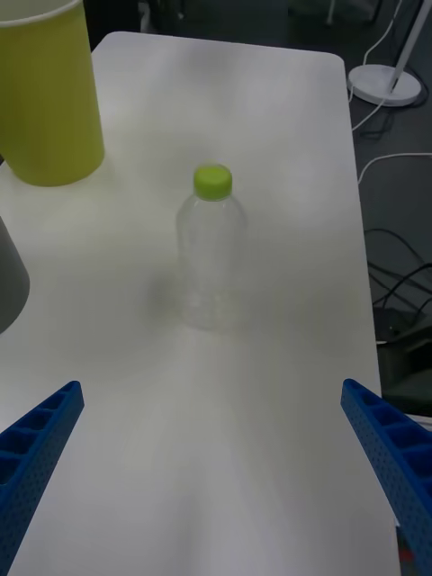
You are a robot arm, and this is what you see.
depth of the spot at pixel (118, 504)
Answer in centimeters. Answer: About 33 centimeters
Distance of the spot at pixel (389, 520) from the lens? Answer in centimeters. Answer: About 33 centimeters
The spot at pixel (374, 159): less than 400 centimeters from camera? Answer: Yes
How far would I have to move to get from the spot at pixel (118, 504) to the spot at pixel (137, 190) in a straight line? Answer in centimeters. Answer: About 44 centimeters
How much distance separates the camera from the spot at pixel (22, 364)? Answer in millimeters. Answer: About 399 millimeters
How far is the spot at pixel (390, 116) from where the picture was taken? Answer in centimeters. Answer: About 209 centimeters
